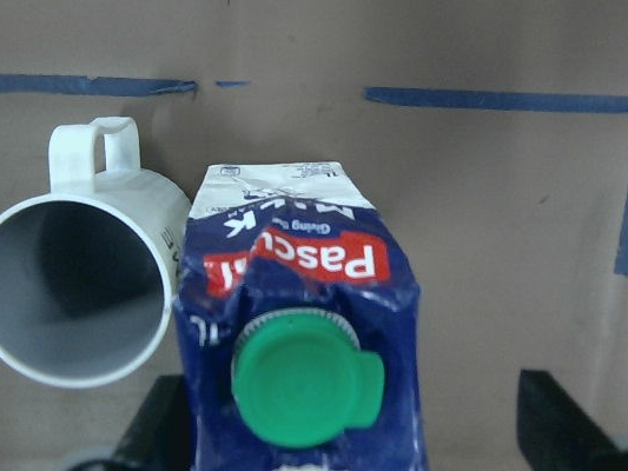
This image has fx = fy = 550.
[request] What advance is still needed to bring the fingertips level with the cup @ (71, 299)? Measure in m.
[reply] 0.117
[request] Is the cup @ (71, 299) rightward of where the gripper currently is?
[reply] nope
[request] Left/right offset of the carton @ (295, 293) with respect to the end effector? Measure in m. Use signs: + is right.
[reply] -0.015
